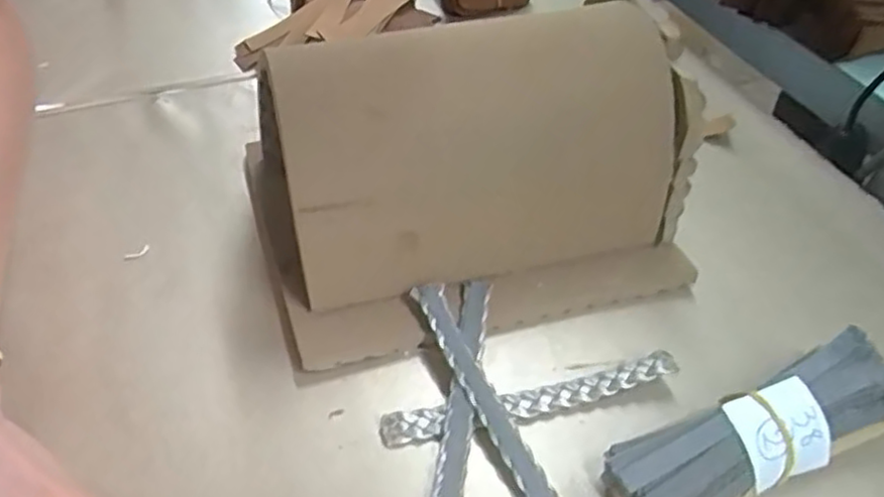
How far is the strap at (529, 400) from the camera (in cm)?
31.2
